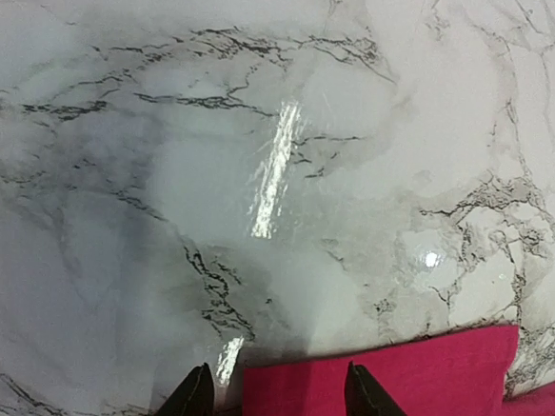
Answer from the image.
The 3D distance between the spot at 44,177 and the spot at 350,342 comes to 13.0 cm.
Seen from the camera, the spot at 44,177 lies at a depth of 8.5 cm.
Along the camera's viewing axis, the spot at 104,288 is 9.5 cm out.
Of the spot at 350,342 and the spot at 174,316, the lower depth value goes to the spot at 174,316.
distance from the spot at 174,316 to the spot at 273,344 is roughly 3.8 cm
The camera's distance to the spot at 201,303 comes out to 10.4 cm.
The estimated distance from the spot at 201,303 to the spot at 104,288 is 3.4 cm.
The camera is separated from the spot at 273,344 by 11.4 cm.
